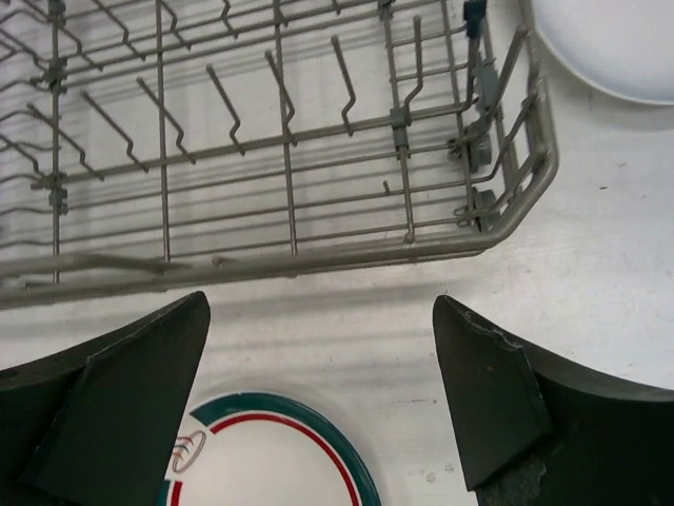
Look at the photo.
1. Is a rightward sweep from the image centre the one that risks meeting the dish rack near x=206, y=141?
no
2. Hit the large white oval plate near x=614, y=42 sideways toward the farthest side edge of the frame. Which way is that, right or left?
left
